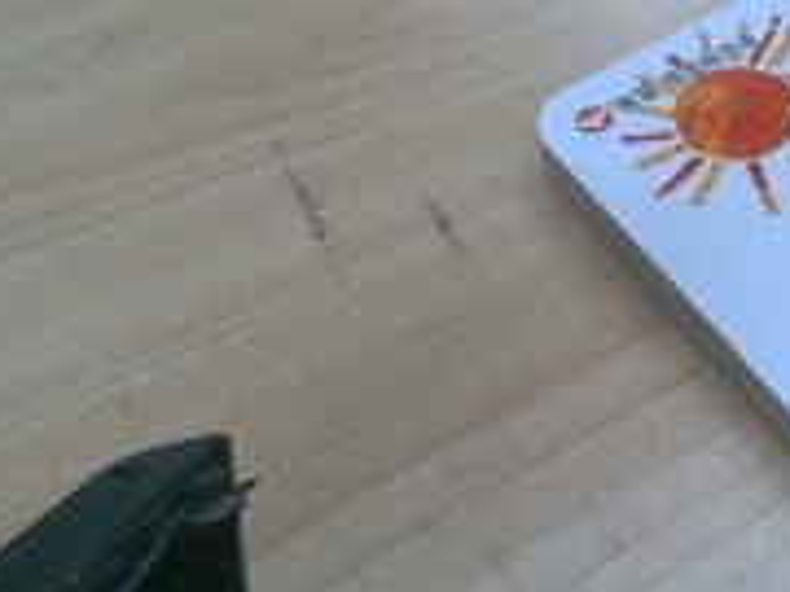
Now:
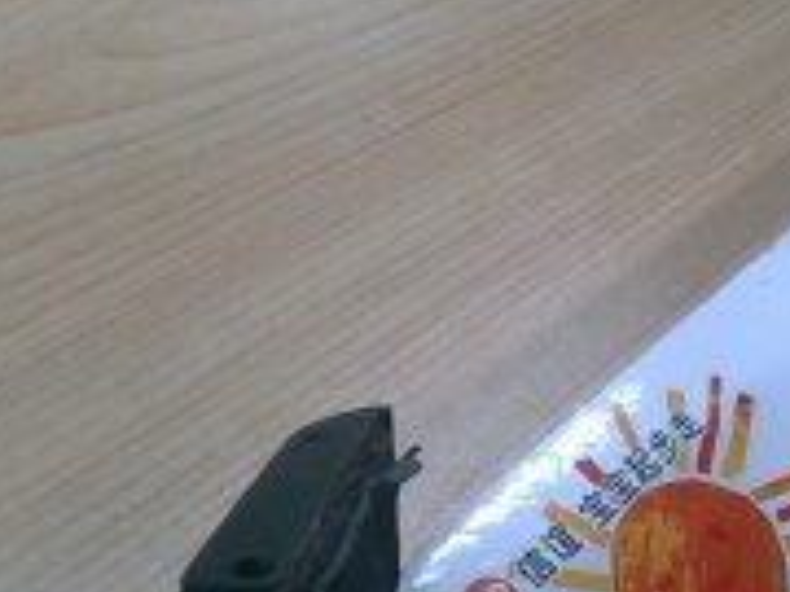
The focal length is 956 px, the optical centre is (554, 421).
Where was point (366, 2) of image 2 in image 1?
out of view
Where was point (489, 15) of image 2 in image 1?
out of view
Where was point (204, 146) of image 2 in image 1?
out of view
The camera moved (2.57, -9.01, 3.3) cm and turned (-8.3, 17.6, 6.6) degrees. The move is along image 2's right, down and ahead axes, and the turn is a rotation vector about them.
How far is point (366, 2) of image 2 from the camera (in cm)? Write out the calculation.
In image 1: out of view, so can't triangulate
Estimated depth ≈ 18.0 cm
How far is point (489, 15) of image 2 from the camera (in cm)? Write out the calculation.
In image 1: out of view, so can't triangulate
Estimated depth ≈ 18.4 cm
